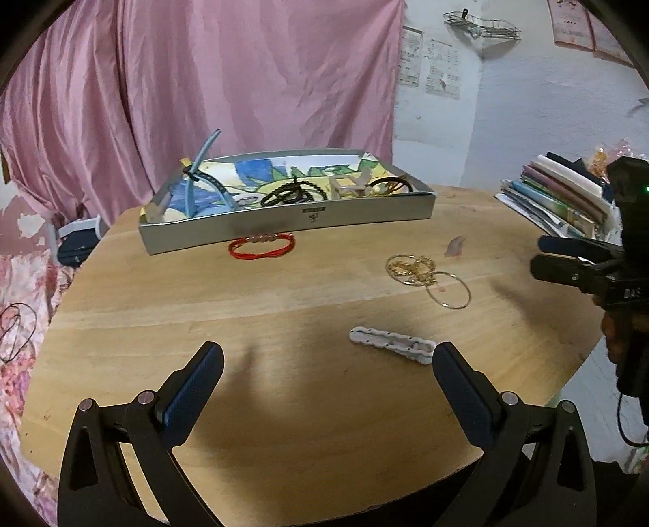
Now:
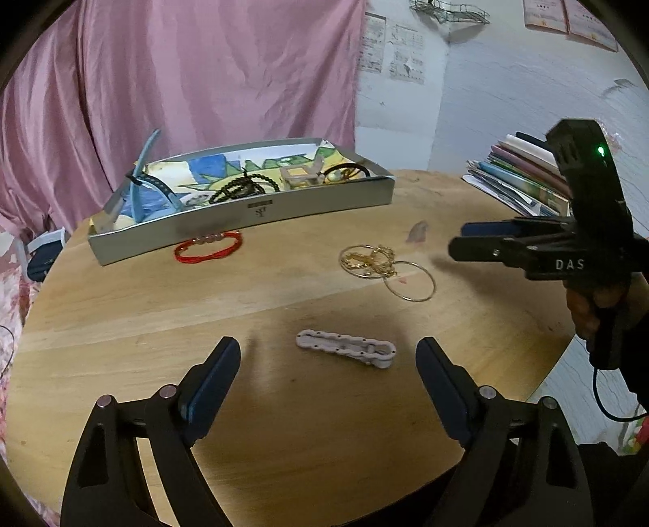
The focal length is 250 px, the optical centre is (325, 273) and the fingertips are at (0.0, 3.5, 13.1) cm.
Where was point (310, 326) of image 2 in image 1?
[361, 324]
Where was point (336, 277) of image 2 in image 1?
[383, 282]
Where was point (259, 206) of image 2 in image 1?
[312, 212]
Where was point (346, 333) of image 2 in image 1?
[395, 331]
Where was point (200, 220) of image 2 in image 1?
[254, 220]
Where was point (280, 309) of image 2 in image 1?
[333, 307]
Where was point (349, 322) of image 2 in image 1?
[395, 322]
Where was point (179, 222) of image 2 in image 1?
[233, 220]
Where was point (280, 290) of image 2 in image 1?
[332, 289]
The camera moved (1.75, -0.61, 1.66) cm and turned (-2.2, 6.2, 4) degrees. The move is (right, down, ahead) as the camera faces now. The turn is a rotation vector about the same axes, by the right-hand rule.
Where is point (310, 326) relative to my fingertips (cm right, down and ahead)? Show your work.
In image 1: (361, 324)
Lens distortion: small
Without the rotation = (361, 324) rotated by (2.2, -6.2, -4) degrees = (337, 312)
Disparity in x = 337 − 310 = 27 px
Pixels from centre = 337 − 325 = 12 px
Depth = (focal length × move right − pixels from centre × move ahead) ÷ disparity = (250 × 1.75 − 12 × 1.66) ÷ 27 = (437.5 − 19.92) ÷ 27 = 417.58 ÷ 27 = 15.5 cm
Right of the camera = (x − centre x) × depth ÷ focal length = (310 − 325) × 15.5 ÷ 250 = -0.9 cm
Down from the camera = (y − centre y) × depth ÷ focal length = (326 − 273) × 15.5 ÷ 250 = 3.3 cm
Offset = (right, down, depth) − fingertips = (-0.9, 3.3, 15.5) − (0.0, 3.5, 13.1) = (-0.9, -0.2, 2.4) cm
Between the fingers? no
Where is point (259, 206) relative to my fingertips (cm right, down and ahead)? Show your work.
In image 1: (312, 212)
Lens distortion: too large to triangulate
Depth by eye ≈ 21.9 cm
Right of the camera ≈ -6.1 cm
Down from the camera ≈ -6.2 cm
Offset = (right, down, depth) − fingertips = (-6.1, -6.2, 21.9) − (0.0, 3.5, 13.1) = (-6.1, -9.7, 8.8) cm
Between the fingers? no
